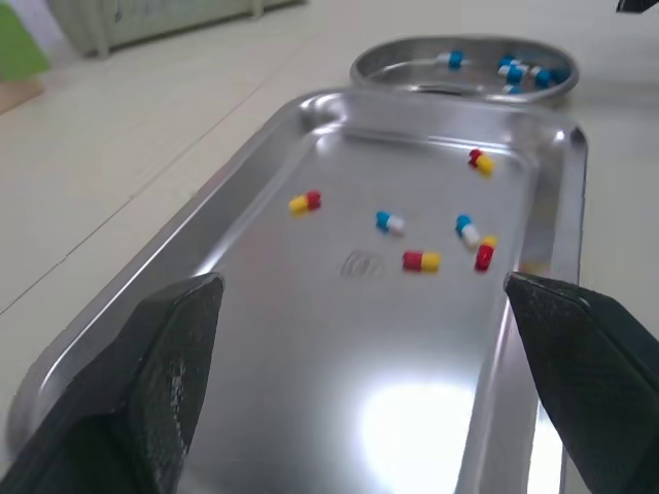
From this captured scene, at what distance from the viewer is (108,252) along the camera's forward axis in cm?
26.2

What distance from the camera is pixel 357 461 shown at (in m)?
0.158

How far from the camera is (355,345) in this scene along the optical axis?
0.194 metres

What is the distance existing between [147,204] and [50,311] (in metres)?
0.098

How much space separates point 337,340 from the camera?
198mm

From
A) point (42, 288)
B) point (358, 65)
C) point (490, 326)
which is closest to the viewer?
point (490, 326)

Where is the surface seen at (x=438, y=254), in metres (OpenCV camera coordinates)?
(0.056, 0.004, 0.225)

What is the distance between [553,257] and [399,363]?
0.089m

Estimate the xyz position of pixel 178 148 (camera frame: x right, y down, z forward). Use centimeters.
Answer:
(-13.7, -8.6, 34.6)

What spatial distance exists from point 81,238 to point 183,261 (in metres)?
0.102

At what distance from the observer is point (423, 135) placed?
302mm

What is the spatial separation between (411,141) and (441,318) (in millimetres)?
156

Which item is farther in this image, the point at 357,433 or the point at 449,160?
the point at 449,160

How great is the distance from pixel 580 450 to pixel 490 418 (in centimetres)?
8.6

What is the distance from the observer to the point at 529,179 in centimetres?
24.7

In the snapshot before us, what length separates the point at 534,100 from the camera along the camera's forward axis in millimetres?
294

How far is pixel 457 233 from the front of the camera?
0.235 m

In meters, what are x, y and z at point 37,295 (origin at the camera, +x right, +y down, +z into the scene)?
(-0.184, 0.029, 0.244)

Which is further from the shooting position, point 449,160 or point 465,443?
point 449,160

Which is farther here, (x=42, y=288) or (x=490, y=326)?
(x=42, y=288)

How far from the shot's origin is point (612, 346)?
2.56 inches

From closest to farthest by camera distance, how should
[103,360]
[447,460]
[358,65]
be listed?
[103,360], [447,460], [358,65]

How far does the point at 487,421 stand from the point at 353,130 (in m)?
0.235
